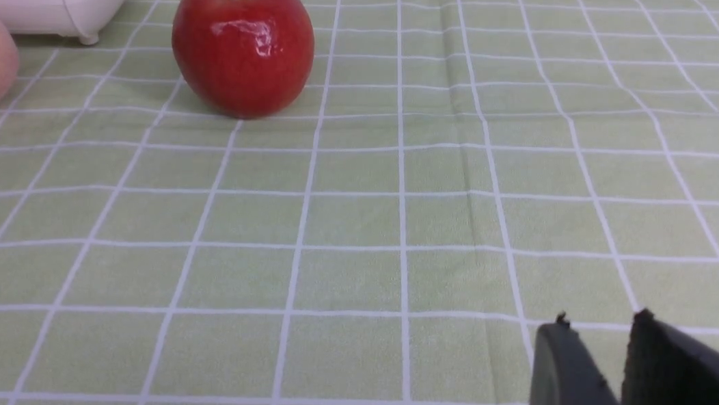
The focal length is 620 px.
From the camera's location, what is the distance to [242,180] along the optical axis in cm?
32.3

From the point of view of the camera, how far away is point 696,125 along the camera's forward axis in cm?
35.2

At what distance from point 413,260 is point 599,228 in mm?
90

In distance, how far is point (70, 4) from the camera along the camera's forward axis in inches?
15.82

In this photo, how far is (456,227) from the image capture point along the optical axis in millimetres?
291

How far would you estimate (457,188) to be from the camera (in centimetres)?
31.3

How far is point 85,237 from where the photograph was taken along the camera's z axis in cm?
29.1

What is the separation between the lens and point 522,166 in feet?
1.07

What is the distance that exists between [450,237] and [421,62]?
0.563ft

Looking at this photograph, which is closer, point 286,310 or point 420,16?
point 286,310

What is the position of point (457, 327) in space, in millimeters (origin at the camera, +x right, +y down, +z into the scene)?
(39, 50, 246)

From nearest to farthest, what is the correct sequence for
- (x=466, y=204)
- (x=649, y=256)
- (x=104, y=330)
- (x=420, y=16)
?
(x=104, y=330) < (x=649, y=256) < (x=466, y=204) < (x=420, y=16)

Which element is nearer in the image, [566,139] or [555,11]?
[566,139]

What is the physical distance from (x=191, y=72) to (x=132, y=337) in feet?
0.55

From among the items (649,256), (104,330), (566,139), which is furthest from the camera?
(566,139)

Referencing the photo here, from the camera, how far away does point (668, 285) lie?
26.0cm

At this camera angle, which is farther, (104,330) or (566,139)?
(566,139)

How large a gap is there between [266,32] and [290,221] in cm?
11.1

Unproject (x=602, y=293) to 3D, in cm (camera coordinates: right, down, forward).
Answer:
(10.1, 3.8, 25.8)

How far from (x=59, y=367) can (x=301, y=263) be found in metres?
0.10

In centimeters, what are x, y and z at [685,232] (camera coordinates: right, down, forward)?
(14.9, 1.4, 28.5)

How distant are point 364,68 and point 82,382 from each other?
26.3cm

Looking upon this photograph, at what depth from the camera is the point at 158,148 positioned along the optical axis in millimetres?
346
